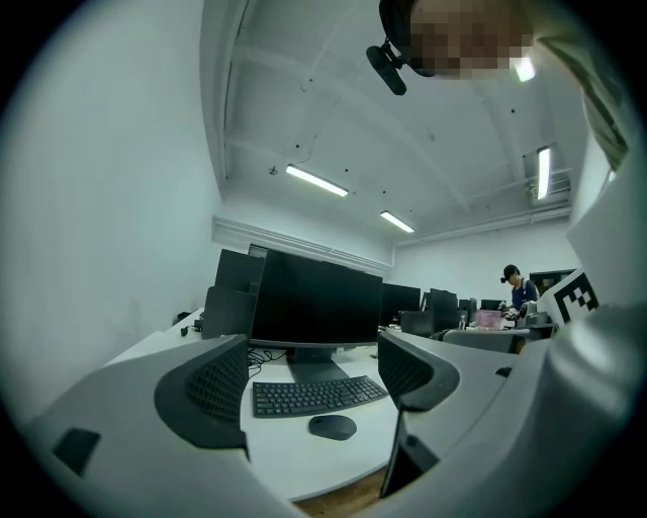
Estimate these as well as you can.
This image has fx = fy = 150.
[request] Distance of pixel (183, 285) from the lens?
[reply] About 176.5 centimetres
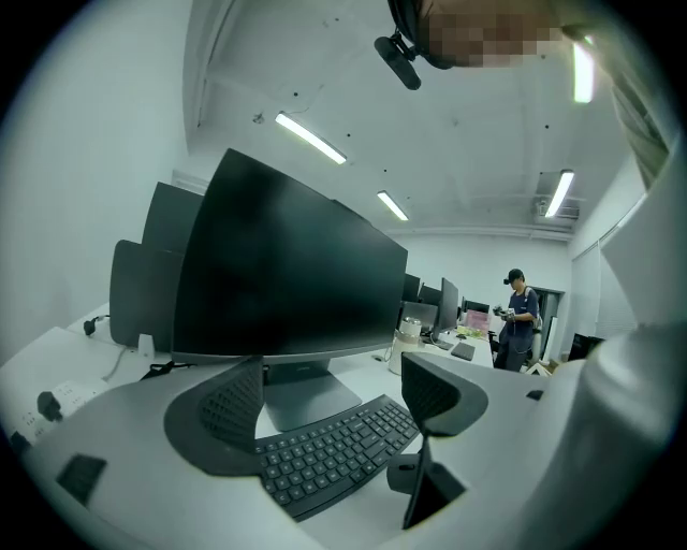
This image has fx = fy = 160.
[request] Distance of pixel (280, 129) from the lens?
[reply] About 222.0 centimetres
